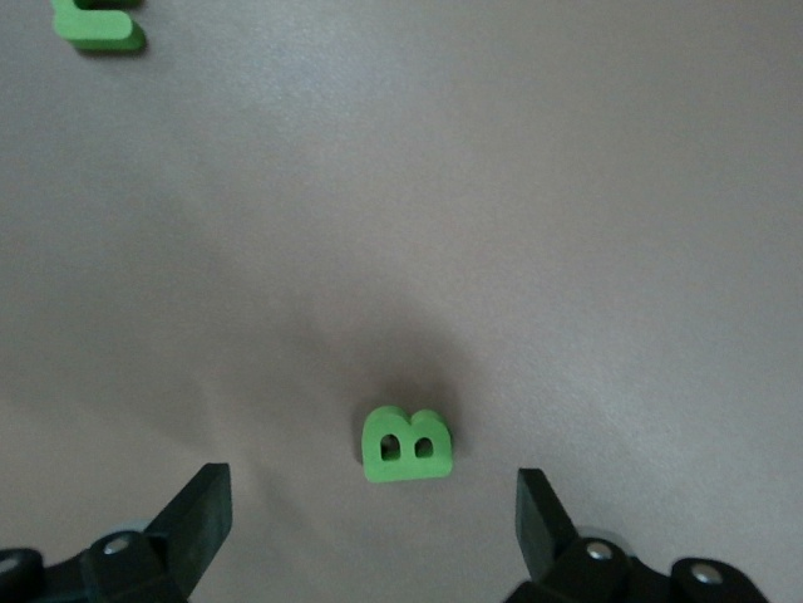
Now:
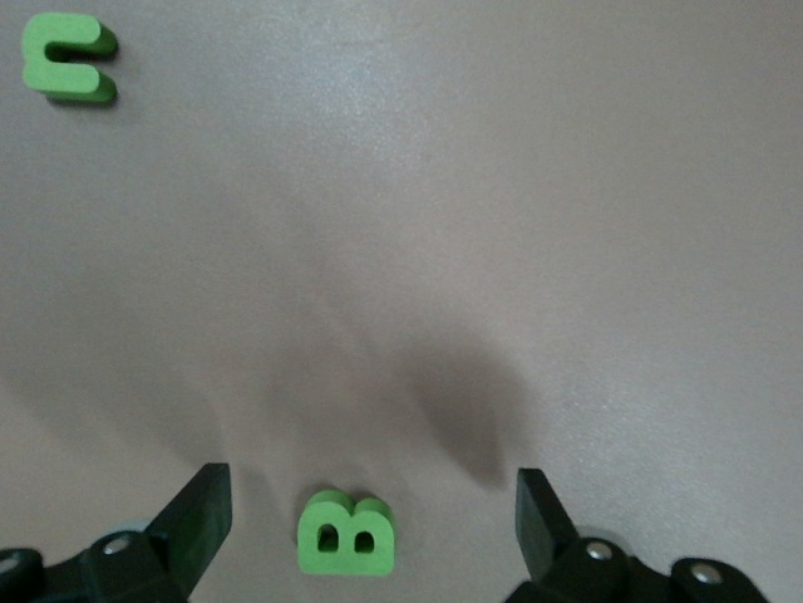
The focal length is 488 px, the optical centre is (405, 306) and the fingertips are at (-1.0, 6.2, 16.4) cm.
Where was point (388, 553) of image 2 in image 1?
[446, 455]
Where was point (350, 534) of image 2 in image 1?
[411, 441]
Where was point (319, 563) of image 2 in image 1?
[383, 471]
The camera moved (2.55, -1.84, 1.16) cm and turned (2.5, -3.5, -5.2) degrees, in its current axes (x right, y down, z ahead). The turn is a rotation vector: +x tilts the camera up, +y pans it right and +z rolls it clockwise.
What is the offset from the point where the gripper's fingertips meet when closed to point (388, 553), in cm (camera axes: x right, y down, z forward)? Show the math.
In image 1: (446, 455)
Lens distortion: small
Without the rotation = (446, 455) rotated by (-2.5, 3.5, 5.2) degrees = (462, 484)
Parallax in x = 462 - 388 = 74 px
Pixels from centre = 462 - 405 = 57 px
Depth = (focal length * move right - pixels from centre * move ahead) / parallax = (488 * 2.55 - 57 * 1.16) / 74 = (1244.4 - 66.12) / 74 = 1178.28 / 74 = 15.9 cm
Right of the camera = (x - centre x) * depth / focal length = (388 - 405) * 15.9 / 488 = -0.6 cm
Down from the camera = (y - centre y) * depth / focal length = (553 - 306) * 15.9 / 488 = 8.0 cm
Offset = (right, down, depth) - fingertips = (-0.6, 8.0, 15.9) - (-1.0, 6.2, 16.4) = (0.4, 1.8, -0.5) cm
Between the fingers? maybe
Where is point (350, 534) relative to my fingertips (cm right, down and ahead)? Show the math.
In image 1: (411, 441)
Lens distortion: small
Without the rotation = (411, 441) rotated by (-2.5, 3.5, 5.2) degrees = (428, 466)
Parallax in x = 428 - 350 = 78 px
Pixels from centre = 428 - 405 = 23 px
Depth = (focal length * move right - pixels from centre * move ahead) / parallax = (488 * 2.55 - 23 * 1.16) / 78 = (1244.4 - 26.68) / 78 = 1217.72 / 78 = 15.6 cm
Right of the camera = (x - centre x) * depth / focal length = (350 - 405) * 15.6 / 488 = -1.8 cm
Down from the camera = (y - centre y) * depth / focal length = (534 - 306) * 15.6 / 488 = 7.3 cm
Offset = (right, down, depth) - fingertips = (-1.8, 7.3, 15.6) - (-1.0, 6.2, 16.4) = (-0.8, 1.1, -0.8) cm
Between the fingers? yes
